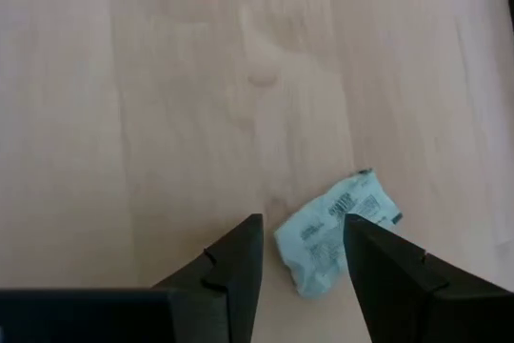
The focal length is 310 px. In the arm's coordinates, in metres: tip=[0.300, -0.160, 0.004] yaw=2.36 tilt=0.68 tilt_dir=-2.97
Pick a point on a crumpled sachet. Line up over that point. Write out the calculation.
Crumpled sachet: at (333, 233)
Where the gripper would land: (283, 225)
Offset right in the image ≈ 0.023 m
Offset up in the image ≈ -0.002 m
Image right, in the arm's axes = (cos(yaw), sin(yaw)) = (cos(2.36), sin(2.36)) = (-0.710, 0.704)
Image up, in the arm's axes = (-sin(yaw), cos(yaw)) = (-0.704, -0.710)
Move = offset right · image right + offset up · image up = 0.023 · (-0.710, 0.704) + (-0.002) · (-0.704, -0.710) = (-0.015, 0.018) m
New position = tip + move = (0.300, -0.160) + (-0.015, 0.018) = (0.285, -0.142) m
Length of the move = √((-0.015)² + 0.018²) = 0.023 m
Lined up already (within 0.02 m)? 0.023 ≥ 0.02, so no
